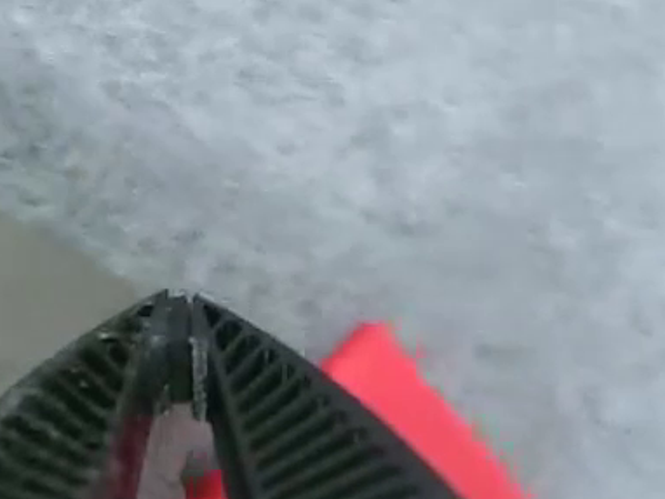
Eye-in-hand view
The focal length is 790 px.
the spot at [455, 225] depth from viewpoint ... 26.9 centimeters
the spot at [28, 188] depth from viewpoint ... 21.1 centimeters
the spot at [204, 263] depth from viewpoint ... 23.4 centimeters
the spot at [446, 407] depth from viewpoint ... 25.1 centimeters
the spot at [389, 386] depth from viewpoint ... 24.4 centimeters
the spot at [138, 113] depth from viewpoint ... 22.2 centimeters
